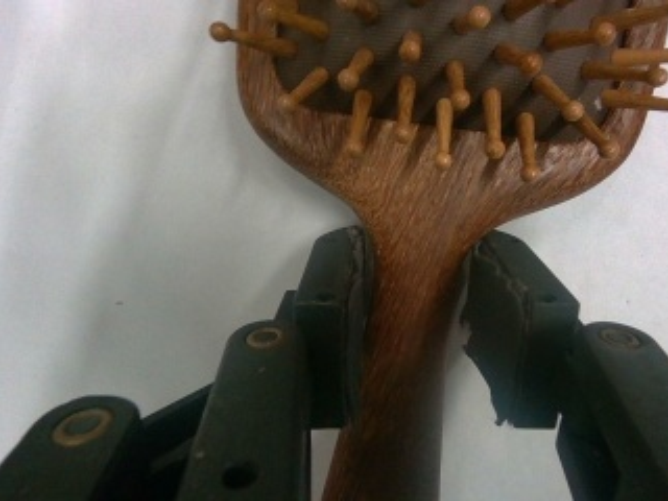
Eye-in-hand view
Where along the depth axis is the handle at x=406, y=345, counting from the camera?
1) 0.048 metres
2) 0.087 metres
2)
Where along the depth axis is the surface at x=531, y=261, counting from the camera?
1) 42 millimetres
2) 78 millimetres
2)
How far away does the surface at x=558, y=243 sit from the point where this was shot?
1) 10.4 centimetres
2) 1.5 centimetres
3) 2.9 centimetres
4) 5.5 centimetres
1)
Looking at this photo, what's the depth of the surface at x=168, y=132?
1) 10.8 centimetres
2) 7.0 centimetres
1)
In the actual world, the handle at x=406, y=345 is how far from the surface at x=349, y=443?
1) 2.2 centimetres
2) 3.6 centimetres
1)
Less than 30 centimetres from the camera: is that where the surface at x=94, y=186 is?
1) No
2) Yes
2)
